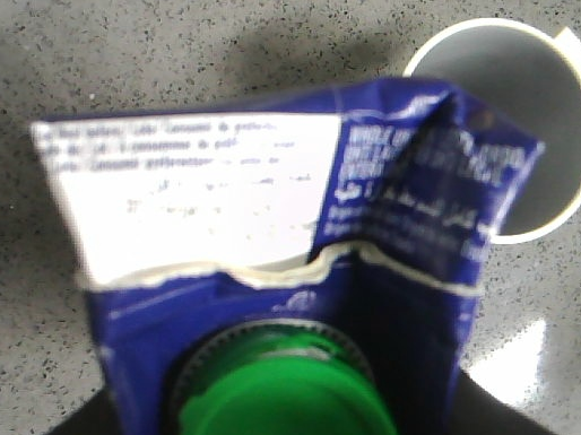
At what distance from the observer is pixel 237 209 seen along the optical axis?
7.3 centimetres

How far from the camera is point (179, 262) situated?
7.2 centimetres

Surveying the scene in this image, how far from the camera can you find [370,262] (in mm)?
86

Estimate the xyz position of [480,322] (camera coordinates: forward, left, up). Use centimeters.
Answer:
(30.6, -10.5, -5.8)

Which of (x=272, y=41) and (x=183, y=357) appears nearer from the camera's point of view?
(x=183, y=357)

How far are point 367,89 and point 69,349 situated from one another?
0.763 ft

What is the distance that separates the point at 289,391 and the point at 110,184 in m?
0.036

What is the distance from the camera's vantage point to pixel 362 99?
0.074 meters

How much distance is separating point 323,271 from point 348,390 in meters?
0.018

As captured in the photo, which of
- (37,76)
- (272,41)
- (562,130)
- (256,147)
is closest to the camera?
(256,147)

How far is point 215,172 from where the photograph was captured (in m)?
0.068

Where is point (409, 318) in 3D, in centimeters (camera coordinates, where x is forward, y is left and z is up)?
(8.2, -1.8, -1.5)

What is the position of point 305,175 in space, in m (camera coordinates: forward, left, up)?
(0.075, -0.002, 0.006)

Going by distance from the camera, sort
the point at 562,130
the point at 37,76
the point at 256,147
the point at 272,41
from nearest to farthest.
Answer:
the point at 256,147 → the point at 562,130 → the point at 37,76 → the point at 272,41

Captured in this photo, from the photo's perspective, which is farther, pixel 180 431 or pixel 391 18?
pixel 391 18

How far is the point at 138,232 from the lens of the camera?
67 millimetres

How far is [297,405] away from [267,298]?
0.016m

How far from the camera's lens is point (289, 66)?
29.7cm

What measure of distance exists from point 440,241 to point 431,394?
0.074 ft

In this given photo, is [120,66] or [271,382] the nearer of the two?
[271,382]

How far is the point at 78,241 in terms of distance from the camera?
0.064 meters

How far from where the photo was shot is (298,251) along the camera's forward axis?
0.082 metres

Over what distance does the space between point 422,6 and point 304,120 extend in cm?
27.8
